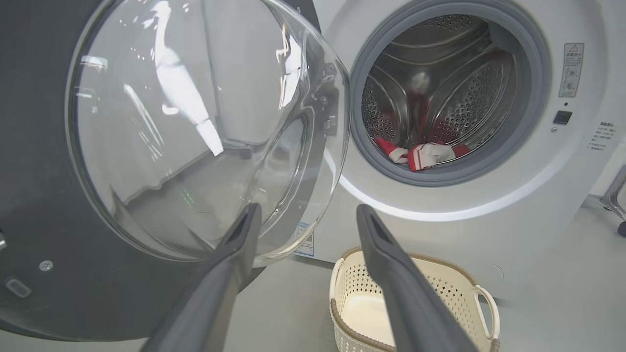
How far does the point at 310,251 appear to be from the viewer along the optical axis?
63.8 cm

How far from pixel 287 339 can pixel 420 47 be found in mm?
772

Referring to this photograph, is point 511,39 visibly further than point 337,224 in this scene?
No

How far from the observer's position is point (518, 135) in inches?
15.07

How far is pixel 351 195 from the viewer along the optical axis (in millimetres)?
513

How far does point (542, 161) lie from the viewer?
392 mm

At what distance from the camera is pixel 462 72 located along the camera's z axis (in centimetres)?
61.2

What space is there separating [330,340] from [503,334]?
0.38 meters

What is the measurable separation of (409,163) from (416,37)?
348mm

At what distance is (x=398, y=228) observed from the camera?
52.1cm

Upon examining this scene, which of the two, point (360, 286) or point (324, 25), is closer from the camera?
point (324, 25)

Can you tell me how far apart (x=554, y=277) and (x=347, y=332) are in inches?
27.39

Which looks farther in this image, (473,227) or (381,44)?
(473,227)

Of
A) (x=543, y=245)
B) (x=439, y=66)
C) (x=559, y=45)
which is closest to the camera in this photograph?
(x=559, y=45)

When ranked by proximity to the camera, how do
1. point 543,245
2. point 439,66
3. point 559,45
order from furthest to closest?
point 439,66 > point 543,245 > point 559,45

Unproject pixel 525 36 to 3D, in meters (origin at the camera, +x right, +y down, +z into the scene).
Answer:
(0.303, -0.221, 0.317)

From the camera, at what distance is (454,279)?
493 mm

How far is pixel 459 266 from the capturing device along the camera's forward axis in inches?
20.71

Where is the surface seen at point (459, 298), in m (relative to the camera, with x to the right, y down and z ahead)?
(0.306, 0.223, 0.487)

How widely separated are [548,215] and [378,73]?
0.54 metres

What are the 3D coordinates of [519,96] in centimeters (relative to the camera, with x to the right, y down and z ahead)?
(33.5, -15.5, 36.9)

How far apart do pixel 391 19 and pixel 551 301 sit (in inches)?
30.26

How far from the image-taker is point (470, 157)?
0.46 meters
